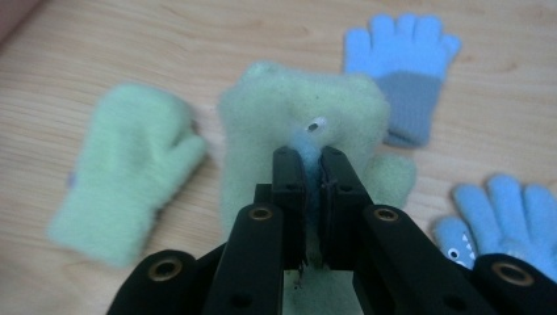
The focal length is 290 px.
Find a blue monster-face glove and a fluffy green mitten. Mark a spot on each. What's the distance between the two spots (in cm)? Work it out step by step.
Blue monster-face glove: pixel (402, 51), depth: about 21.8 cm
Fluffy green mitten: pixel (143, 148), depth: about 17.8 cm
Gap across the image: about 19.5 cm
Depth gap = 21.8 - 17.8 = 4.0 cm
Total distance = sqrt(gap across the image^2 + depth gap^2) = sqrt(19.5^2 + 4.0^2) = 19.9 cm
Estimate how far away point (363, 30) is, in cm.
23.6
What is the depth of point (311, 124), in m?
0.119
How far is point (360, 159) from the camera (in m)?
0.134
